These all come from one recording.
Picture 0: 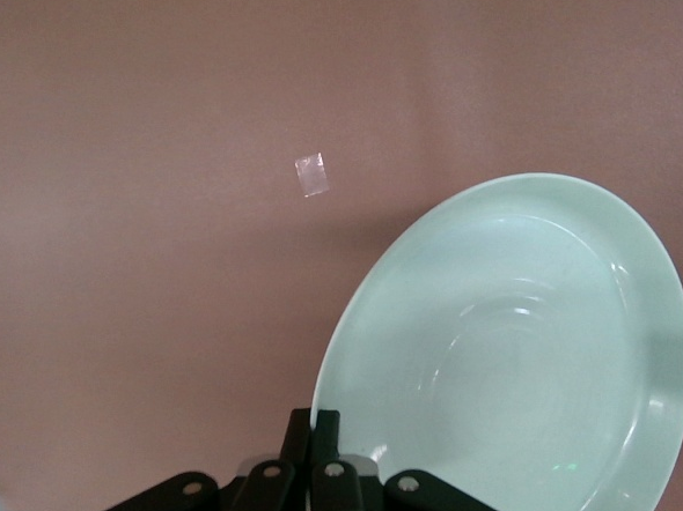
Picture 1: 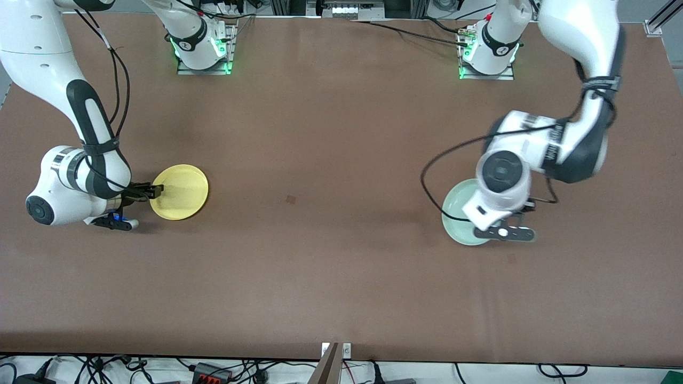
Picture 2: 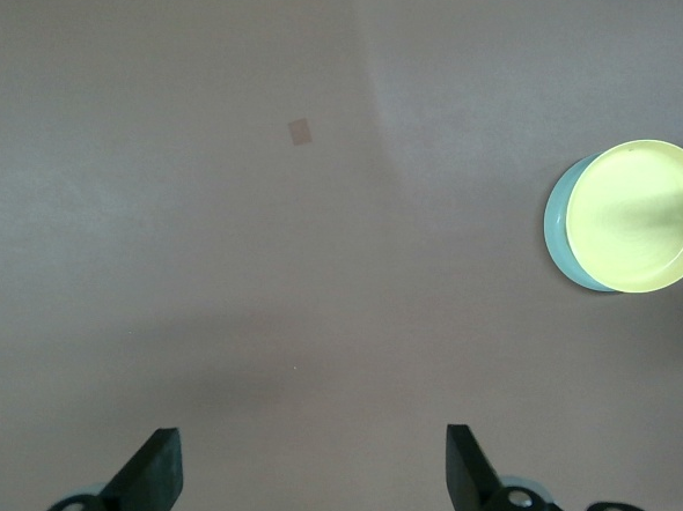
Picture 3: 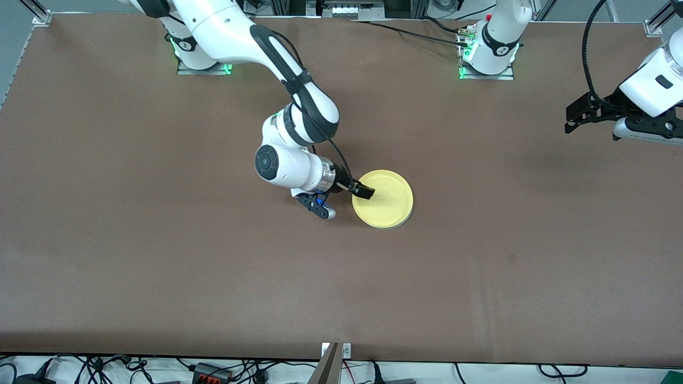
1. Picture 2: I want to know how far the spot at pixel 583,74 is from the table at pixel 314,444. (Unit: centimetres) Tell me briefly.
Approximately 59.2 cm.
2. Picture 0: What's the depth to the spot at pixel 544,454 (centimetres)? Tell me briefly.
About 18.1 cm.
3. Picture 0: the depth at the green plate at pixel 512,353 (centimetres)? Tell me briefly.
Estimated at 17.2 cm.
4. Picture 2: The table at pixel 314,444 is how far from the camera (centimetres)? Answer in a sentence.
I'd estimate 60.5 cm.
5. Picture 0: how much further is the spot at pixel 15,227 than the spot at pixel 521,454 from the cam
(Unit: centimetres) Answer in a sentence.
That's about 36.4 cm.
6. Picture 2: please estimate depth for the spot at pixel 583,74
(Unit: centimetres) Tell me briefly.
55.5 cm.
